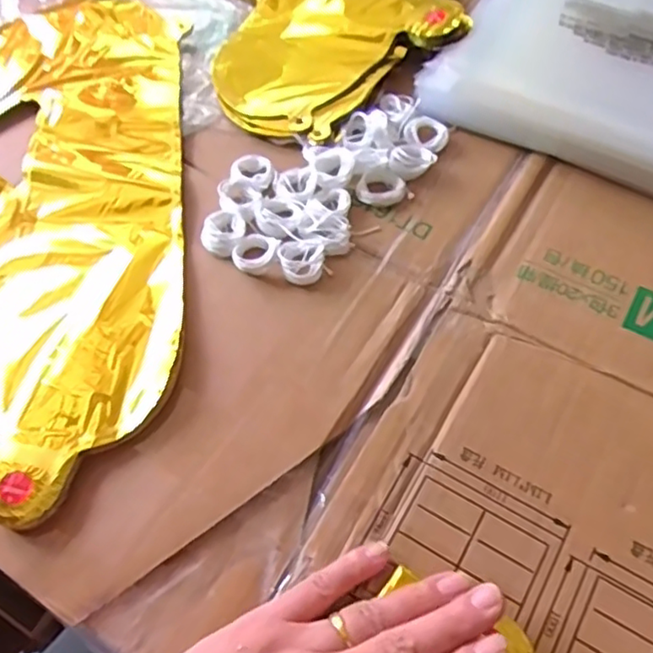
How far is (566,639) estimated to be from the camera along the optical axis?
28.2 cm

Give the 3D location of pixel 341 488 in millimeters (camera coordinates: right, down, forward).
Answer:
(7, 82, 320)

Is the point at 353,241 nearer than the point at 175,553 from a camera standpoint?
No

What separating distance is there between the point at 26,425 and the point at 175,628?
13.0 centimetres

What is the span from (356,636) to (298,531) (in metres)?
0.061

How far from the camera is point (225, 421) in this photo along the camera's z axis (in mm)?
336

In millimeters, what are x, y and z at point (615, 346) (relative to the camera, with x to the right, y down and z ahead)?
(160, 11, 351)

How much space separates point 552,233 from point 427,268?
84 mm

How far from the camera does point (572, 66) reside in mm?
438

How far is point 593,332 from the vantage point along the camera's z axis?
0.356 meters

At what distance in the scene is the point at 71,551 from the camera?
307 millimetres

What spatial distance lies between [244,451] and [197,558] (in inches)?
2.18

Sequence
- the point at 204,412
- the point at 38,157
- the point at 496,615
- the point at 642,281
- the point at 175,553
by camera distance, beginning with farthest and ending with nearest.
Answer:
the point at 38,157, the point at 642,281, the point at 204,412, the point at 175,553, the point at 496,615

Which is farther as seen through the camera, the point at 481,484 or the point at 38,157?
the point at 38,157

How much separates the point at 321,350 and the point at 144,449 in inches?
4.24

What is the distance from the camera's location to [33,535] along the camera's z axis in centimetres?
31.1

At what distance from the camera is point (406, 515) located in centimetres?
31.2

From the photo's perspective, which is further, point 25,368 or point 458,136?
point 458,136

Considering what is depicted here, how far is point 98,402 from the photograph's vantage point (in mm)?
338

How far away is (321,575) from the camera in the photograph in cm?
28.7

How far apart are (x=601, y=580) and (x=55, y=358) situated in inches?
12.02

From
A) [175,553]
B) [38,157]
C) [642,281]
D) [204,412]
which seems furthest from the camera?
[38,157]

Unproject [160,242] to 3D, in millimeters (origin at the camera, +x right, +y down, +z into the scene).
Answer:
(-102, -52, 393)
